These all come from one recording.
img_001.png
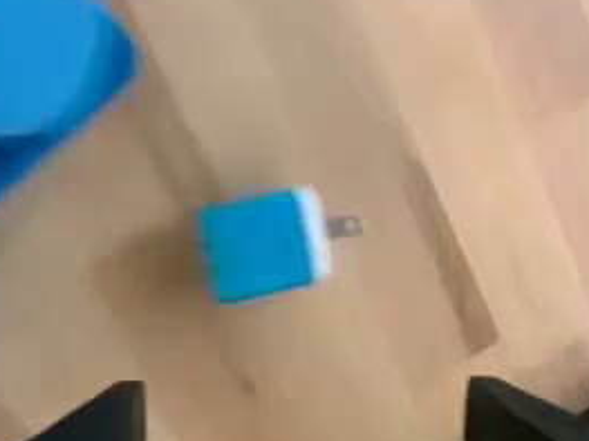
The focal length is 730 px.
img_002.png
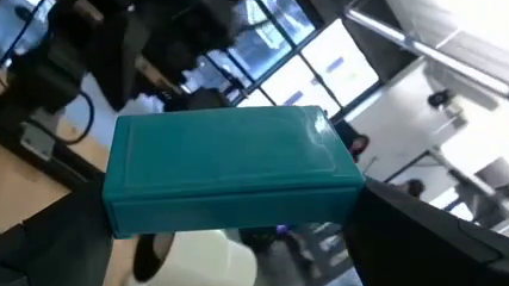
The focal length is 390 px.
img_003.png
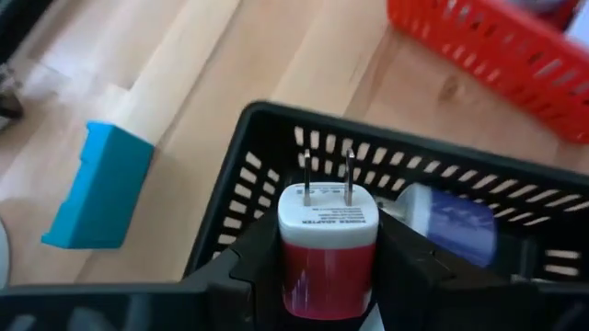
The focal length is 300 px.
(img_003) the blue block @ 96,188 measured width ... 33 millimetres
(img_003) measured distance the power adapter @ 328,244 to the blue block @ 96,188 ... 125 millimetres
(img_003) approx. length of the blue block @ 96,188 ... 61 millimetres
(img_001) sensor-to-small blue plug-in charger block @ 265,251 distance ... 246 millimetres
